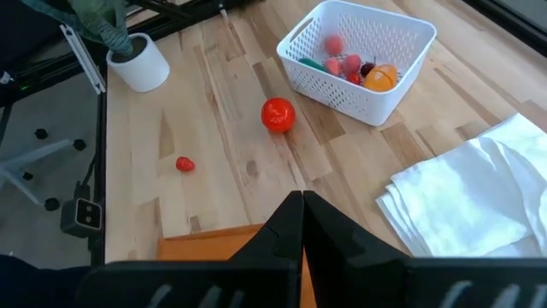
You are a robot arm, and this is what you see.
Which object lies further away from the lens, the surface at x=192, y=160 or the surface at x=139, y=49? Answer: the surface at x=139, y=49
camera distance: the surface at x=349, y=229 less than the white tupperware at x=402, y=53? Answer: yes
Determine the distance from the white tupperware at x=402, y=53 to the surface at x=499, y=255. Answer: roughly 30.8 centimeters
